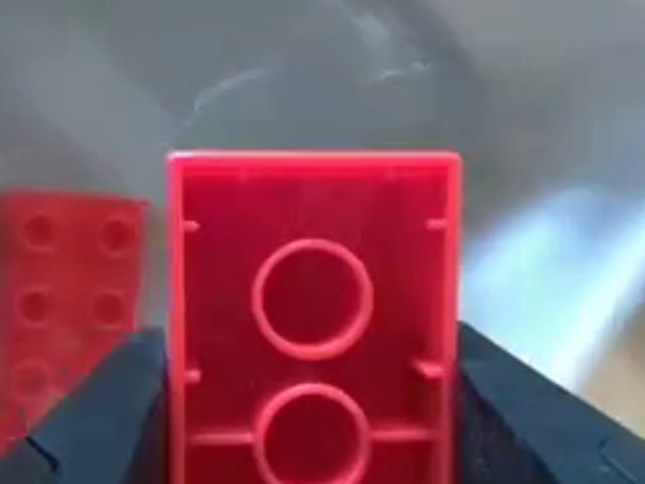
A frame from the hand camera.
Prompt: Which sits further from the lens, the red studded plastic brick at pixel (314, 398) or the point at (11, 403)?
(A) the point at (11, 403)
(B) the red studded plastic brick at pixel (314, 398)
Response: (A)

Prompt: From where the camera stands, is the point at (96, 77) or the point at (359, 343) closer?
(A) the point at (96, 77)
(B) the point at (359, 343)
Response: (B)

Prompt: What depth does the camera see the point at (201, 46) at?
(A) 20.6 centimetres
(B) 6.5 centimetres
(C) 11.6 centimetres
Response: (A)

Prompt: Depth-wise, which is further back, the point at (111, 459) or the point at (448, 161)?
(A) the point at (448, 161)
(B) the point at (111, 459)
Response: (A)

